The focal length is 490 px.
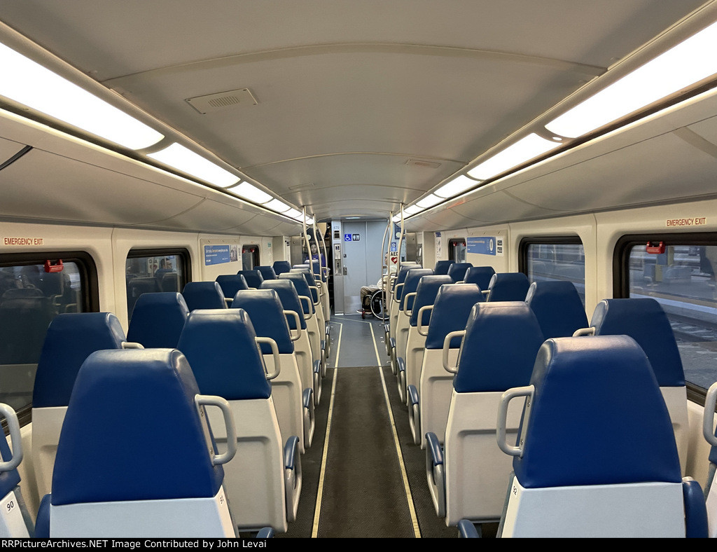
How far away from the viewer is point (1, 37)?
56.3 inches

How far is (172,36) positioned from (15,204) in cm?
169

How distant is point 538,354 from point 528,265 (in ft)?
19.7

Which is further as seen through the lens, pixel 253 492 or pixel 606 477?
pixel 253 492

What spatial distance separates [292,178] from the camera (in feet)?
17.2

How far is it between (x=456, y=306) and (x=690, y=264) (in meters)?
1.85

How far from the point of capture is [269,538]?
6.72 feet

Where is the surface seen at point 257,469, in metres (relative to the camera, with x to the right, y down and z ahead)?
(-0.56, 1.08, 2.71)

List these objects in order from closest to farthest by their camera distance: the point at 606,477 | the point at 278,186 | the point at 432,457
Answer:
the point at 606,477 → the point at 432,457 → the point at 278,186

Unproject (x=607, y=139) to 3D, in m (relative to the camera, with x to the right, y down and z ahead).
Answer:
(1.30, -0.71, 2.54)

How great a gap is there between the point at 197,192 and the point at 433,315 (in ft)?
7.64

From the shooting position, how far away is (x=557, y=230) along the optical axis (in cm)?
541

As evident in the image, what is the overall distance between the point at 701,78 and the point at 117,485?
234cm

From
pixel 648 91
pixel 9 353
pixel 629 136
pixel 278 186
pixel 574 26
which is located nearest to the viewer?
pixel 574 26

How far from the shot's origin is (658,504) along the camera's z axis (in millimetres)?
1386

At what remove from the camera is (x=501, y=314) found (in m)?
2.41

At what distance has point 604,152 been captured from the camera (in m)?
2.72

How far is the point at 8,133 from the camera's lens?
1869mm

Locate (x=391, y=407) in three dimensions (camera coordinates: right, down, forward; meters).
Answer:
(0.39, 1.55, 5.75)

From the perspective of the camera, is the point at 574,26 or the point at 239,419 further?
the point at 239,419

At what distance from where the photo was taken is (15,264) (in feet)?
10.9

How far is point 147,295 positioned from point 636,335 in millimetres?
3114

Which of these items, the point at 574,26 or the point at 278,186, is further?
the point at 278,186
